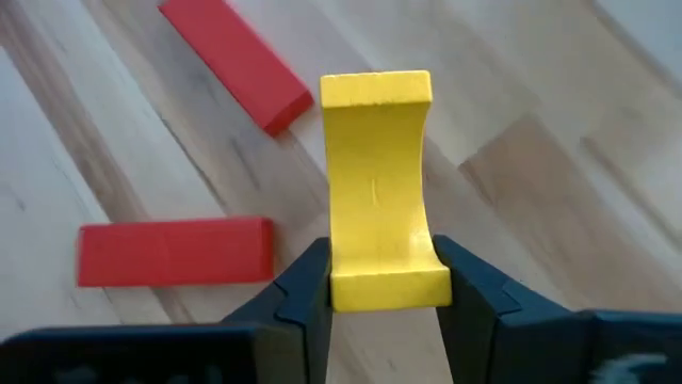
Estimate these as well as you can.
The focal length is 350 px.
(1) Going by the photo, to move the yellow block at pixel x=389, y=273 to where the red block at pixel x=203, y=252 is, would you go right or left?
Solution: left
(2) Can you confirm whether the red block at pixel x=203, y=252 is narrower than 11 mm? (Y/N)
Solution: N
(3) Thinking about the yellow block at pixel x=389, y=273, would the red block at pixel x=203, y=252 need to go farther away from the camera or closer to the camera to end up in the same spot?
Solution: closer
